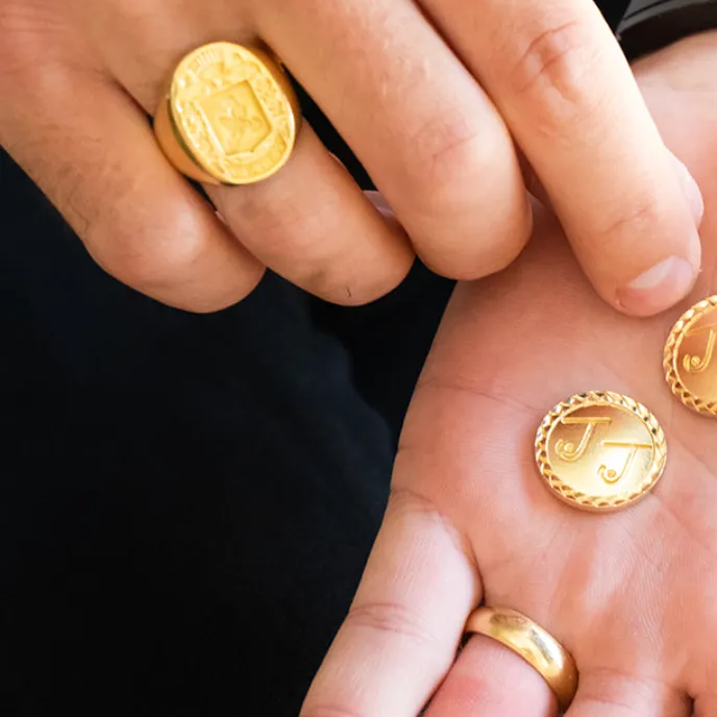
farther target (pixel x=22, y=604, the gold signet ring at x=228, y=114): pixel x=22, y=604
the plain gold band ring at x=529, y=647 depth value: 32.9 cm
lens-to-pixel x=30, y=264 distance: 40.8 cm
